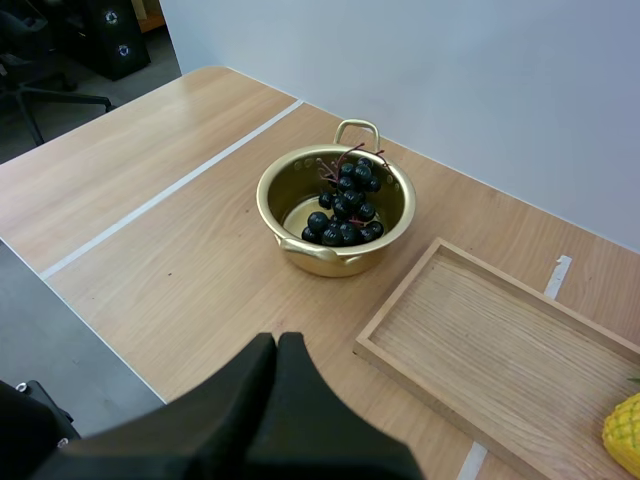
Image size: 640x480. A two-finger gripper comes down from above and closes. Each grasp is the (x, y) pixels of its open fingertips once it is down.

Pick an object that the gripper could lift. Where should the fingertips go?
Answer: [[323, 217], [354, 277]]

